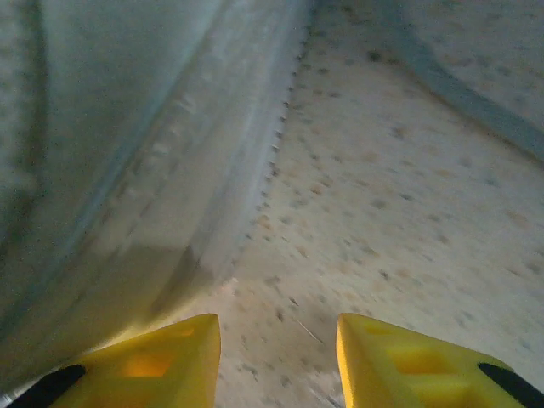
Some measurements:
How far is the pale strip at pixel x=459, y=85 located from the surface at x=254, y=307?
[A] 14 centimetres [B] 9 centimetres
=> [B]
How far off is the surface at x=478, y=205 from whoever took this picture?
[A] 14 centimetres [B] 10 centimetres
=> [B]
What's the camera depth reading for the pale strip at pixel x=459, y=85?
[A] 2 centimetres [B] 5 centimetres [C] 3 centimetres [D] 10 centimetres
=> [D]
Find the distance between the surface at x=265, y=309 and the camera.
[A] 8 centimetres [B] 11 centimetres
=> [B]
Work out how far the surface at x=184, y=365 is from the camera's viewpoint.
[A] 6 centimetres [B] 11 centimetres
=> [A]
